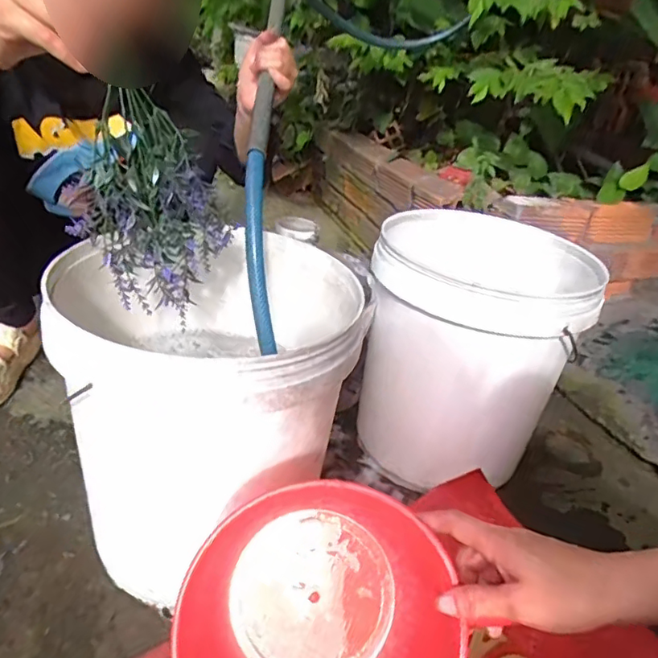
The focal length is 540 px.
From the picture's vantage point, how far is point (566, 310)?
0.630 m

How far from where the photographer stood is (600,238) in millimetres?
1234

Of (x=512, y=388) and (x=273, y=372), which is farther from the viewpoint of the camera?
(x=512, y=388)

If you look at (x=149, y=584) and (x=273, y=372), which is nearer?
(x=273, y=372)

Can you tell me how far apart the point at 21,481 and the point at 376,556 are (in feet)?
1.714

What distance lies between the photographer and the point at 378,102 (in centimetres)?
162.3

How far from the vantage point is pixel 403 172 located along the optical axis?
4.035 feet

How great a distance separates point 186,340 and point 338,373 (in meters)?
0.275

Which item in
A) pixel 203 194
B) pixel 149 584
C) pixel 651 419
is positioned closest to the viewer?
pixel 203 194

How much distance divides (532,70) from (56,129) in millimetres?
831

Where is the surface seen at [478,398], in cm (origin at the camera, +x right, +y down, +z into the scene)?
(19.5, 9.1, 70.4)

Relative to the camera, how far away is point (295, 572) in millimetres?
447

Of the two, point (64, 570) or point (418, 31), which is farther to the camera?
point (418, 31)

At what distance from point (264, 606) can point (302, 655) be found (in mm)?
48

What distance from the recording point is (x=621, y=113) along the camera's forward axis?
135.7 cm

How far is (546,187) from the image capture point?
4.174 ft

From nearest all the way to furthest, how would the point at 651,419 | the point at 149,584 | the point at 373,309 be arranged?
1. the point at 149,584
2. the point at 373,309
3. the point at 651,419

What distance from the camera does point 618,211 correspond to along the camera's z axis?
122.1 centimetres

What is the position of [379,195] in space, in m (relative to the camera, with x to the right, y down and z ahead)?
(0.128, -0.338, 1.372)

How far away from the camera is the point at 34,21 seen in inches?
14.83

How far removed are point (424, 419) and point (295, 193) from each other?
4.782ft

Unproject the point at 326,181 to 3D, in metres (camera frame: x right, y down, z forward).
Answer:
(-0.007, -0.489, 1.790)

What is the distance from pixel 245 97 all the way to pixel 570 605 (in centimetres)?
64.6
